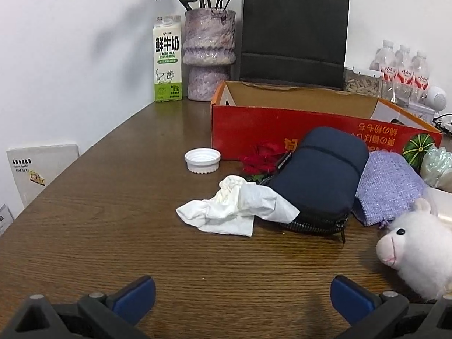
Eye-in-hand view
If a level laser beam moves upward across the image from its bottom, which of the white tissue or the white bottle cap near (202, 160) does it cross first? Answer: the white tissue
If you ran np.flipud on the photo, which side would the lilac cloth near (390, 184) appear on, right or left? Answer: right
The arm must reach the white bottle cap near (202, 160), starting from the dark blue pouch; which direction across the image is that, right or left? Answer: left
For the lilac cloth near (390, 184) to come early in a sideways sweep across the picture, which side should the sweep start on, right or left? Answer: right
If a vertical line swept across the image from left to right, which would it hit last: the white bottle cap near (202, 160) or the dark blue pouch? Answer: the dark blue pouch
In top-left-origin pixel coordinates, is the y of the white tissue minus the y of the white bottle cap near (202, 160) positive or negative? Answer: positive
